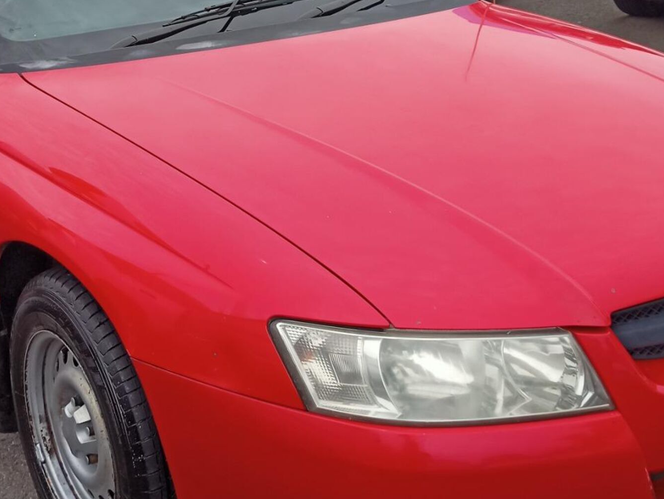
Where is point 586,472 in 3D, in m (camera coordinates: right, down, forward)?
(0.43, 0.37, 1.99)

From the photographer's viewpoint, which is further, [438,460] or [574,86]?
[574,86]

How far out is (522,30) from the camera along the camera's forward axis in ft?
10.8

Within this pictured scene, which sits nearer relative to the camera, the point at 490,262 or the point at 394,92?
the point at 490,262

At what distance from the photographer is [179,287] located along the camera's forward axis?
209cm

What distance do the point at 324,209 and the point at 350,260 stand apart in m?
0.16

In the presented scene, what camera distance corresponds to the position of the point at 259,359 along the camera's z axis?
6.50 ft

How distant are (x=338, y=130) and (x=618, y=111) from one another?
68cm

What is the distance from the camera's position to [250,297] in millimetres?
2005

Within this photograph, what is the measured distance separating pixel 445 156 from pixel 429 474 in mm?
717

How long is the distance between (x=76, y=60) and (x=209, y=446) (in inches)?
45.9

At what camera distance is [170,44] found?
9.43ft

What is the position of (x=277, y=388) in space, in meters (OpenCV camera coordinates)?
(-0.10, 0.24, 1.97)

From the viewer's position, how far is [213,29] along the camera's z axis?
9.76 feet

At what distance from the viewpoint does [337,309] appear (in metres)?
1.97

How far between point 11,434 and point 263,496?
137cm

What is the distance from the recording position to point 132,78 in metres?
2.68

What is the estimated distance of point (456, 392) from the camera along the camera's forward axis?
6.41 feet

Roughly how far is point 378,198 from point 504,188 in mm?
255

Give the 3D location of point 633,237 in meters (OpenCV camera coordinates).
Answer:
(0.56, -0.03, 2.15)
